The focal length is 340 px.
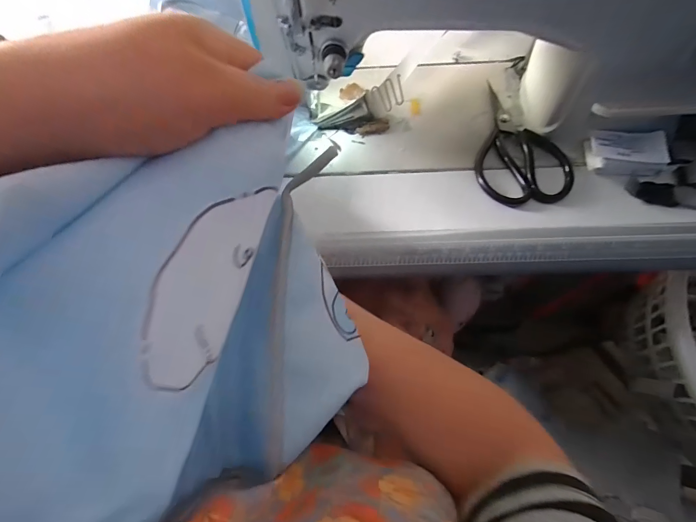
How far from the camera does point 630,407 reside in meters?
0.72

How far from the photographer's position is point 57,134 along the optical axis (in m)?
0.12

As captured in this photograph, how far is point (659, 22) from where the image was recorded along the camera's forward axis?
1.037ft

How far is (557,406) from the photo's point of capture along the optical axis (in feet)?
3.02

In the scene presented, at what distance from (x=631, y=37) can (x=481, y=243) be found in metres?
0.24

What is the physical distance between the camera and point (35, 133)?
0.12 metres

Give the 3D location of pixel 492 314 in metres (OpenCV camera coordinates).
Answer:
(0.460, 0.169, 1.084)

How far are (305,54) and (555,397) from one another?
1.02 metres

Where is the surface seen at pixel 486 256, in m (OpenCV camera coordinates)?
(0.149, -0.004, 0.367)

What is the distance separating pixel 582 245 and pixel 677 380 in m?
0.27

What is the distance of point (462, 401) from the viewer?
0.891 ft

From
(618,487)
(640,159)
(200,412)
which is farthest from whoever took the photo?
(618,487)

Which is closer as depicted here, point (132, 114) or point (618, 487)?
point (132, 114)

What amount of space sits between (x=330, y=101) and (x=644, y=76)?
33.0cm

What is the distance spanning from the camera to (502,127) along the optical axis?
1.372 feet

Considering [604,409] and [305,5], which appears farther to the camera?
[604,409]

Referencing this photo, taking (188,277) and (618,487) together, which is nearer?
(188,277)

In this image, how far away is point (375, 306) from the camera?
1.648 feet

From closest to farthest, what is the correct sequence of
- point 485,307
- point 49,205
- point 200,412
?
point 49,205 < point 200,412 < point 485,307

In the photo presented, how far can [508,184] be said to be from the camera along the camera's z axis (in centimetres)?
38.3

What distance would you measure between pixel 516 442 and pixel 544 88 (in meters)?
0.37

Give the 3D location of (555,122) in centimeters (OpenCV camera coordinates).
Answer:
(23.2, -15.5, 38.2)

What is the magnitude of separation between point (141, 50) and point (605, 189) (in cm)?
43.8
